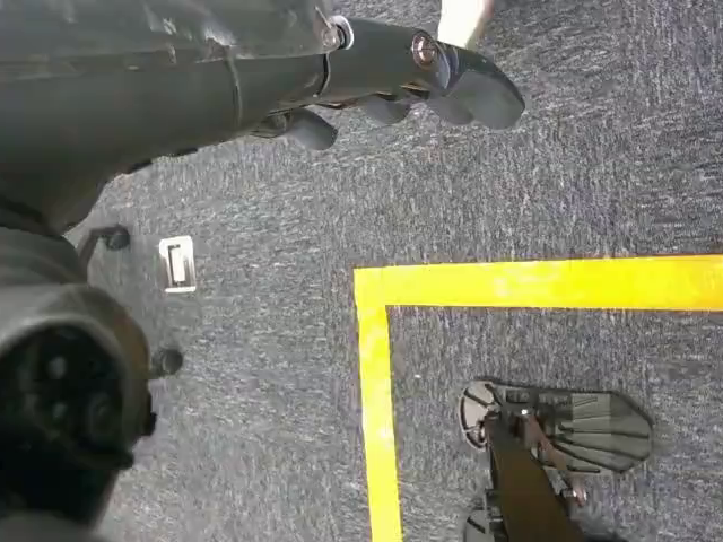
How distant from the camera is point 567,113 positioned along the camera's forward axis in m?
0.541

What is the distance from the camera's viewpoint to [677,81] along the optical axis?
471 millimetres

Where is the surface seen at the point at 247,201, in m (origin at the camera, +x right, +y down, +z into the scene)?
(-0.203, -0.126, 0.897)

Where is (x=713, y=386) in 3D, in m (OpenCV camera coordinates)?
(0.364, 0.120, 0.466)

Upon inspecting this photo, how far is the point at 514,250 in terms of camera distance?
59.3 centimetres

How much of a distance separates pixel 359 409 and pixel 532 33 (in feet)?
1.929

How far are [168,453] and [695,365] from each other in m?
1.096

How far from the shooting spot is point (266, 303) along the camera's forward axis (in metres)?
0.890

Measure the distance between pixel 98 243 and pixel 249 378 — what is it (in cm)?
59.5

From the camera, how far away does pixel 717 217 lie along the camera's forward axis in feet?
1.495

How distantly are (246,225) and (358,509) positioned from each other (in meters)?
0.531

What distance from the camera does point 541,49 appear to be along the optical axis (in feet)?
1.824

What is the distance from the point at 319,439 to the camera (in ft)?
2.759

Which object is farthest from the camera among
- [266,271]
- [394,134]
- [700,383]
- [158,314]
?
[158,314]

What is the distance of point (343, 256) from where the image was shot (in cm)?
76.8

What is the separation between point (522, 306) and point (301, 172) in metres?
0.425

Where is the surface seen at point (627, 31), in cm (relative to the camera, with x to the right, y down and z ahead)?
(28.8, -26.0, 49.7)

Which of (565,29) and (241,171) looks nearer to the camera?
(565,29)

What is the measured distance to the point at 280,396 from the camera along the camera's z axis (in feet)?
2.925

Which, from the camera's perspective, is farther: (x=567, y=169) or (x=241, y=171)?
(x=241, y=171)

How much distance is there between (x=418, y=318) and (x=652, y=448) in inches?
12.94

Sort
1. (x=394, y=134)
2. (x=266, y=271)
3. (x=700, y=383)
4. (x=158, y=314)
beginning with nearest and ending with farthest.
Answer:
(x=700, y=383), (x=394, y=134), (x=266, y=271), (x=158, y=314)

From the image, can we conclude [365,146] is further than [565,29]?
Yes
